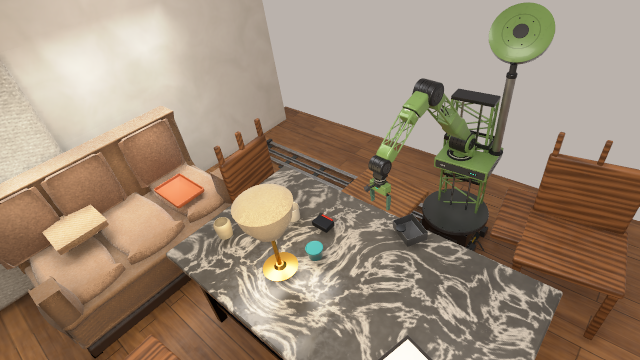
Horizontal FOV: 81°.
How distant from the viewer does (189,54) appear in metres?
3.60

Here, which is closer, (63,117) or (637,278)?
(637,278)

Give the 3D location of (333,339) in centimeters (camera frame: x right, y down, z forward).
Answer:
(6.2, 73.7, 172.8)

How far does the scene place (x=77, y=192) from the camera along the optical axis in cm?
280.7

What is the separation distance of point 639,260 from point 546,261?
3.565 feet

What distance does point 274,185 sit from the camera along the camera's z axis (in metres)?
1.82

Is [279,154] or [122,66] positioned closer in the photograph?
[122,66]

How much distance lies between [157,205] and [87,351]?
1141 millimetres

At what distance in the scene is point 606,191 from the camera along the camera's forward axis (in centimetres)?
217.1

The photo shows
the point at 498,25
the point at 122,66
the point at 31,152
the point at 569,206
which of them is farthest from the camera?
the point at 122,66

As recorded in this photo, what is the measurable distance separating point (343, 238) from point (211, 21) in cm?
267.6

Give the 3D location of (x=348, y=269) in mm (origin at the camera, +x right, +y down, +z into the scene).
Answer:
(154, 484, 2024)

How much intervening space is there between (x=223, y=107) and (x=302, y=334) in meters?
2.96

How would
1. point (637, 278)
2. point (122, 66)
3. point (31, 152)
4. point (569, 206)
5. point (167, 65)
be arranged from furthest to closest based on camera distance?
point (167, 65), point (122, 66), point (31, 152), point (637, 278), point (569, 206)

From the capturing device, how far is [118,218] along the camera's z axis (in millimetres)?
2988

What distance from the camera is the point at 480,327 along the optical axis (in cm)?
168.8

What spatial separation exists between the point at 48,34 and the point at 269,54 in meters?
2.17

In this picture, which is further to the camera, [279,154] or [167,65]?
[279,154]

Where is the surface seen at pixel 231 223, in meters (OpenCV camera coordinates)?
(-0.572, 0.281, 2.417)

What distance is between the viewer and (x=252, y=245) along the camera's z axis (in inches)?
88.42

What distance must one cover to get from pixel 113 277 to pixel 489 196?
3089 millimetres

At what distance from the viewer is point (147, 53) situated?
10.847ft

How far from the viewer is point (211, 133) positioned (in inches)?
161.81
